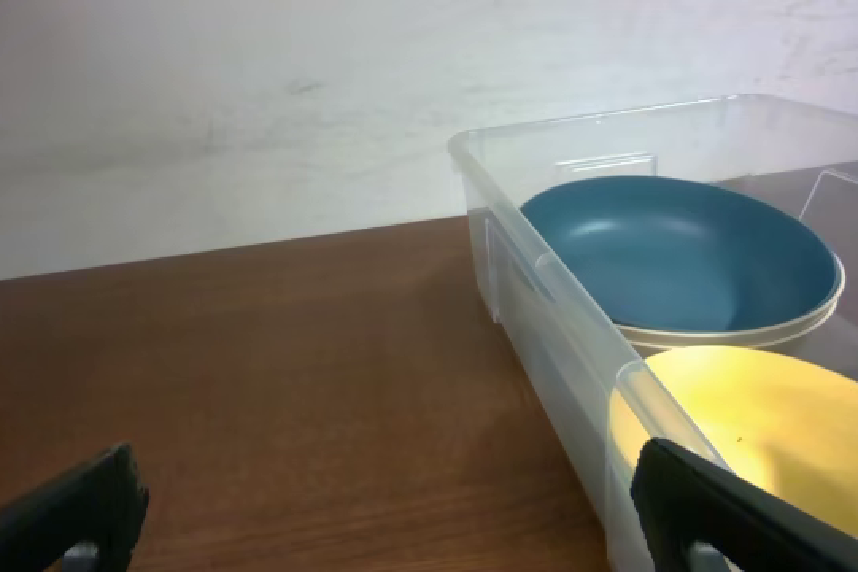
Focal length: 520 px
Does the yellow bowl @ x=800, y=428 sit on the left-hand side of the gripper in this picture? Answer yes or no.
no
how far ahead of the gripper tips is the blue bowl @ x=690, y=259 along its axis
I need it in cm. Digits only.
30.5
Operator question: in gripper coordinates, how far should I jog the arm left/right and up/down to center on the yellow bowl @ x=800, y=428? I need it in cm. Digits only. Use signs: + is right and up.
19.8, -9.8
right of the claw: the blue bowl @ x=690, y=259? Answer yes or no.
yes
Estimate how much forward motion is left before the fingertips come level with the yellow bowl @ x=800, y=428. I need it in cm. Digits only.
12.2
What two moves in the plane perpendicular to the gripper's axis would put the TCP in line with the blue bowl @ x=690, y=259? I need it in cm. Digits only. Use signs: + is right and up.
23.6, -8.7
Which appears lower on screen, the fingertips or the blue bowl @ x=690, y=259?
the fingertips
